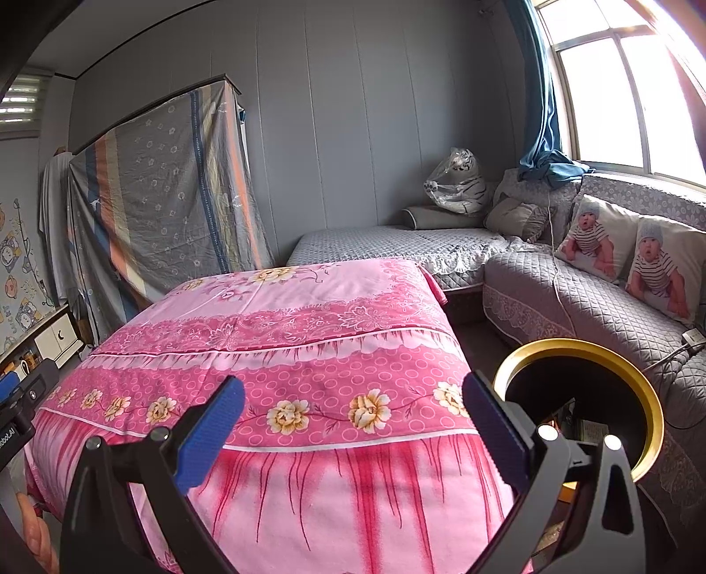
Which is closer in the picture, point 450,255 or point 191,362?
point 191,362

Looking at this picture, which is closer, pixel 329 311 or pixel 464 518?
pixel 464 518

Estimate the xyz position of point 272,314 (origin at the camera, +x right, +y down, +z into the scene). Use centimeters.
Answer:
(-14.5, 2.5, 47.7)

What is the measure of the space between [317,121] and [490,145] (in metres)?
1.48

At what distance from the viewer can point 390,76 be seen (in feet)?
5.22

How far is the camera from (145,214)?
130.3 cm

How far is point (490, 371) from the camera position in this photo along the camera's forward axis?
1038 millimetres

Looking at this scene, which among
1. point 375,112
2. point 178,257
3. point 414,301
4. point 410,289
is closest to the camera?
point 414,301

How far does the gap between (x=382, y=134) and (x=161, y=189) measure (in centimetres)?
161.9

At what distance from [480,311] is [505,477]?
137.8 centimetres

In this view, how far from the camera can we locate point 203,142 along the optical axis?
1.21 m

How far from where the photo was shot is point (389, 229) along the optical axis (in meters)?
1.89

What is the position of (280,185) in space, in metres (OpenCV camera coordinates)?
(-0.546, -0.867, 1.862)

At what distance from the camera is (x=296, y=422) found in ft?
0.79

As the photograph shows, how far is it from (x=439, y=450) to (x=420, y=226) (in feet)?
5.78

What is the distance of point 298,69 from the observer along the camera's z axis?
1.49 metres

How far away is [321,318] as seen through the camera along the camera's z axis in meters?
0.45

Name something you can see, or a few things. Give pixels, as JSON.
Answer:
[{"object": "grey sofa", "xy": [596, 300]}, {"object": "bin", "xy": [649, 398]}]
